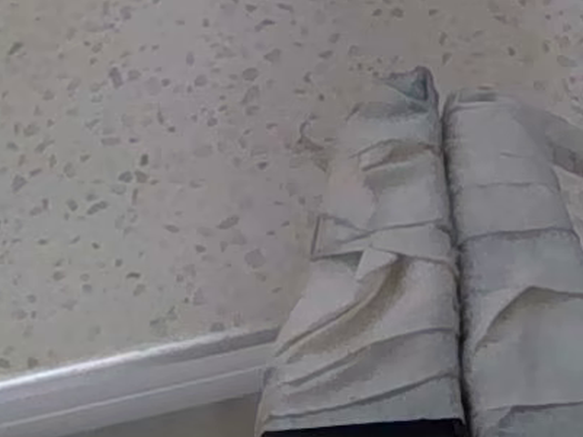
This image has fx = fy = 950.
Query: Depth of pixel (258, 55) from the viewer (inches)?
Result: Approximately 10.8 inches.
Query: What's the camera's distance to pixel (121, 354) (inches)?
Result: Approximately 10.3 inches.
Query: Depth of pixel (154, 145) from the viewer (inches)?
Result: Approximately 10.7 inches.
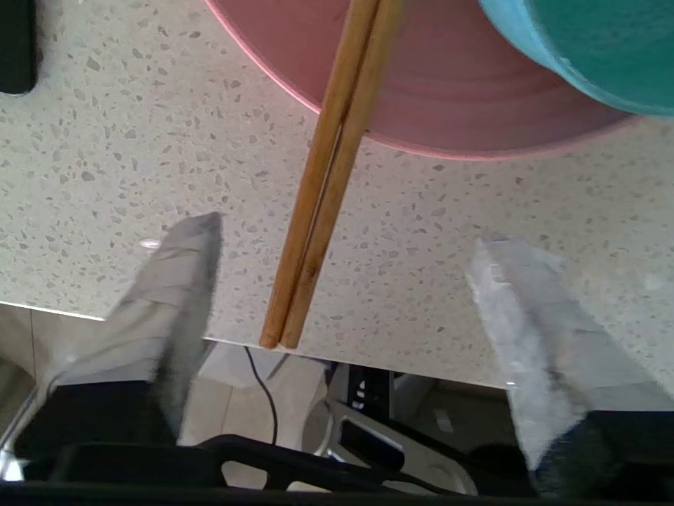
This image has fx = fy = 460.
Query: Depth of the plate at pixel (444, 98) from the viewer (inches)?
Result: Approximately 6.6 inches.
Query: What's the camera's distance to pixel (496, 211) (inches)?
Result: Approximately 8.0 inches.
Query: Depth of pixel (126, 102) from the viewer (inches)?
Result: Approximately 6.5 inches.
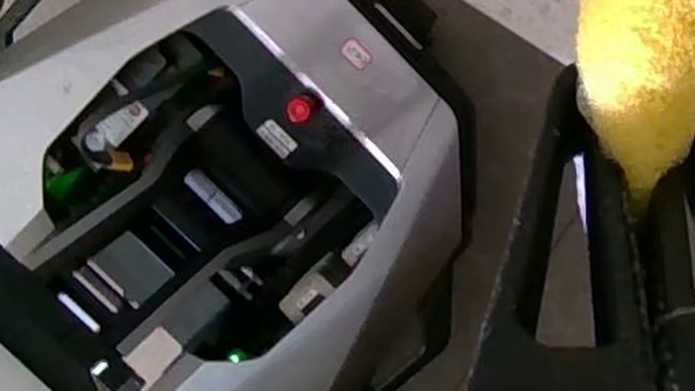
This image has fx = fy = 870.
Query: Depth of pixel (441, 333) from the viewer (inches)?
Result: Approximately 43.5 inches.
Query: What's the camera's distance to pixel (457, 49) (inches)?
Result: Approximately 45.9 inches.
Query: Depth of pixel (96, 179) from the viewer (inches)?
Result: Approximately 45.4 inches.
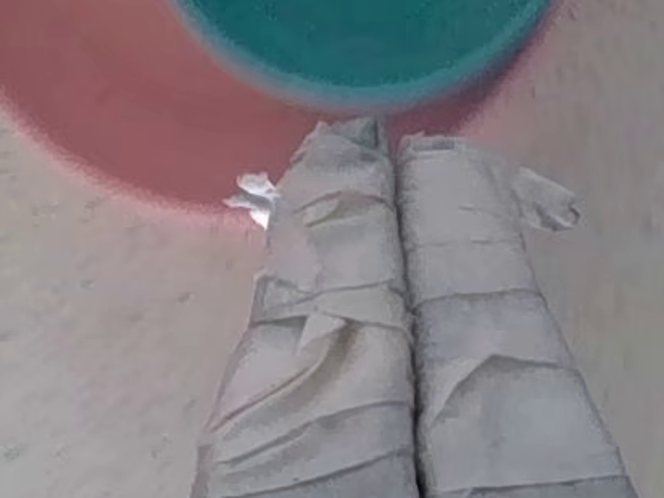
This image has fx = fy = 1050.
Query: Depth of pixel (92, 203) from the viewer (inches)?
Result: Approximately 13.8 inches.
Query: What's the camera's distance to pixel (157, 182) (inches)?
Result: Approximately 12.8 inches.
Query: Depth of pixel (406, 108) from the viewer (inches)?
Result: Approximately 12.3 inches.
